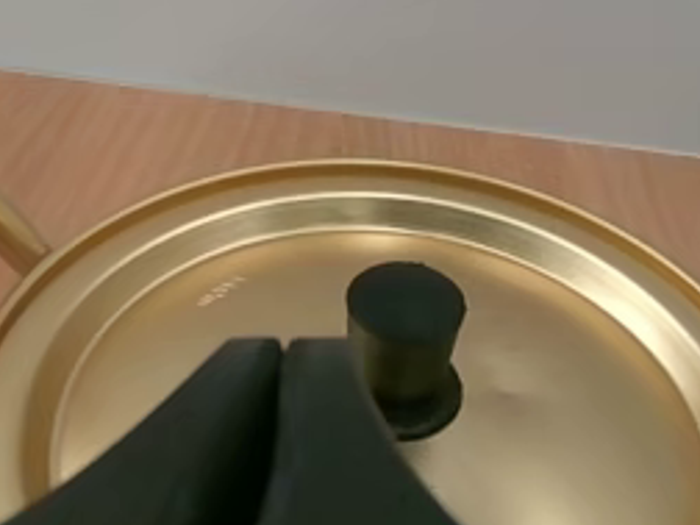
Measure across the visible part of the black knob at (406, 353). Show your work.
Real size ≈ 3.3 cm
Edge pixels: (406, 262), (406, 440)
Size in pixels = 440 - 262 = 178 px
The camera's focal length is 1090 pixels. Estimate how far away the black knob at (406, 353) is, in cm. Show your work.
Distance from the camera = focal length * real size / size in pixels = 1090 * 3.3 / 178 = 20.2 cm
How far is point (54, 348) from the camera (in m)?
0.217
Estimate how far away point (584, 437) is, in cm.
20.7
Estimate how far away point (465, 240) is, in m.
0.260
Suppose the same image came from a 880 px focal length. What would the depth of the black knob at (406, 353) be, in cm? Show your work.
Distance from the camera = focal length * real size / size in pixels = 880 * 3.3 / 178 = 16.3 cm
